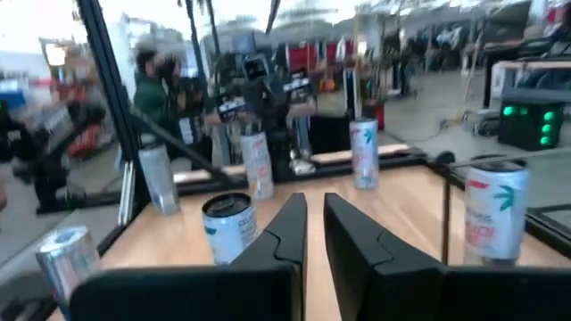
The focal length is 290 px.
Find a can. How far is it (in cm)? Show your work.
Location: (363, 125)
Opposite edges: (363, 118), (365, 188)
Apparent size = sqrt((365 - 363)**2 + (188 - 118)**2) = 70 px
True size ~ 15.8 cm
Distance = focal length * true size / apparent size = 290 * 15.8 / 70 = 65.5 cm
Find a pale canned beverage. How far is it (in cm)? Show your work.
Location: (228, 210)
Opposite edges: (206, 232), (256, 222)
Apparent size = sqrt((256 - 206)**2 + (232 - 222)**2) = 51 px
True size ~ 5.2 cm
Distance = focal length * true size / apparent size = 290 * 5.2 / 51 = 29.6 cm
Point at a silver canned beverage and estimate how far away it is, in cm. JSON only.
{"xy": [153, 156], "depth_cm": 61.6}
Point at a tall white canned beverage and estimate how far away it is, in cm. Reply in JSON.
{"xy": [496, 182], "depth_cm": 30.8}
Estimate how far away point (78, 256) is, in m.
0.324
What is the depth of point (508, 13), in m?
3.356
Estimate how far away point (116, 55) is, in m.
0.663
